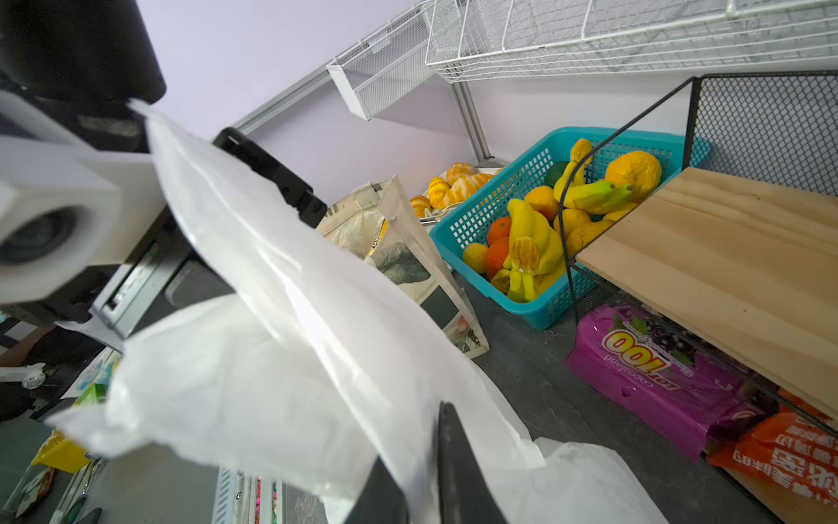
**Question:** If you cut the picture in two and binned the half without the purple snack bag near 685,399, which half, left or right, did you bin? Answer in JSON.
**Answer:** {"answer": "left"}

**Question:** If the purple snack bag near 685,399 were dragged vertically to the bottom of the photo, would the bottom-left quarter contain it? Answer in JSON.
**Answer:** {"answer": "no"}

